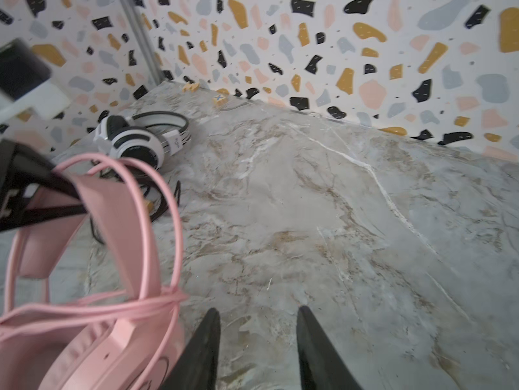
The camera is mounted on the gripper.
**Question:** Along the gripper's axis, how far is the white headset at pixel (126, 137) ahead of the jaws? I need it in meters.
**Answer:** 0.346 m

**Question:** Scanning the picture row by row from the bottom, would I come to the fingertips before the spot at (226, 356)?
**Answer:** no

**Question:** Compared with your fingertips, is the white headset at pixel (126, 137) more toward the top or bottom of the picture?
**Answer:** top

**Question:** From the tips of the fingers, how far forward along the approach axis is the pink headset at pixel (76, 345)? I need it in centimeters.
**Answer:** 2.4 cm

